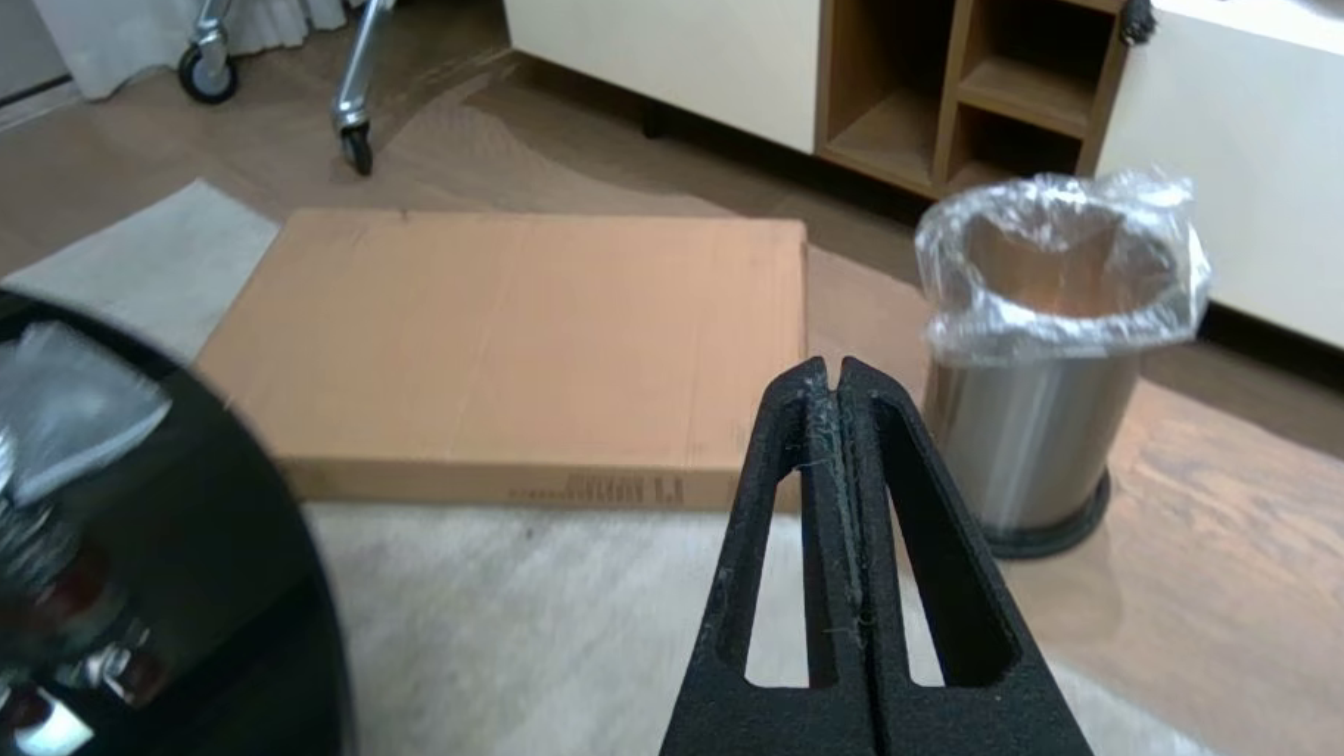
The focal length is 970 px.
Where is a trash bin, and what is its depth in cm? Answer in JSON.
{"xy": [1044, 386], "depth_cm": 84.2}
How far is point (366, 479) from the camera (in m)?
1.025
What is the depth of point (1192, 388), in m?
1.172
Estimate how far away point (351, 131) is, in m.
1.478
